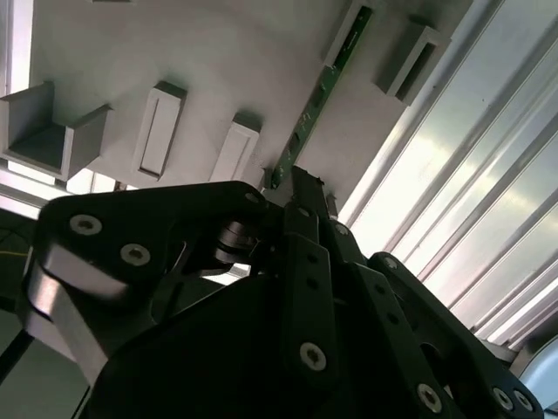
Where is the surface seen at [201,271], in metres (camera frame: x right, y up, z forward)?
(-0.024, -0.020, 0.109)

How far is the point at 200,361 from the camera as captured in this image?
0.206 feet

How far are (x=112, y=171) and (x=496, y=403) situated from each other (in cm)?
22.9

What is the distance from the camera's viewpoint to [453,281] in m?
0.279

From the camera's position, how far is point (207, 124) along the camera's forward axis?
20.9 centimetres

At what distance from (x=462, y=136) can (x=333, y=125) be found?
0.084 meters

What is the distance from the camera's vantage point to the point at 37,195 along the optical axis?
24.9 cm

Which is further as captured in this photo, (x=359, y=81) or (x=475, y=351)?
(x=359, y=81)

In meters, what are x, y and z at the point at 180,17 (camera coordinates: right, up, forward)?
(-0.051, 0.099, 0.180)

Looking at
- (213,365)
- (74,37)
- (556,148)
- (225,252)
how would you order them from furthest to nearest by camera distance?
(556,148), (74,37), (225,252), (213,365)

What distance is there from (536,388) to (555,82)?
0.835 ft

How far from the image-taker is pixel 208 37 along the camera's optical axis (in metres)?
0.185

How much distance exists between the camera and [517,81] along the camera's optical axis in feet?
0.653

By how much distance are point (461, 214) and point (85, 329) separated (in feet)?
0.812

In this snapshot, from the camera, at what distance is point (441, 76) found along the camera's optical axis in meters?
0.199

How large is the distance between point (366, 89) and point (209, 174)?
4.33 inches

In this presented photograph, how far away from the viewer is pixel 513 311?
11.59 inches

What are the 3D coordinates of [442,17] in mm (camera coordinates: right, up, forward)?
(86, 99, 178)

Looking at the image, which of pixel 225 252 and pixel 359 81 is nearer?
pixel 225 252

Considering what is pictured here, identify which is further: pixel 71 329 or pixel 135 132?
pixel 135 132

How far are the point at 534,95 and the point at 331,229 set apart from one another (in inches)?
6.58

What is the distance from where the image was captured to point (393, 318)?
8.6cm

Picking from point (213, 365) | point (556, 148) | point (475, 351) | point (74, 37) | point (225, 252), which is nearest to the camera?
point (213, 365)
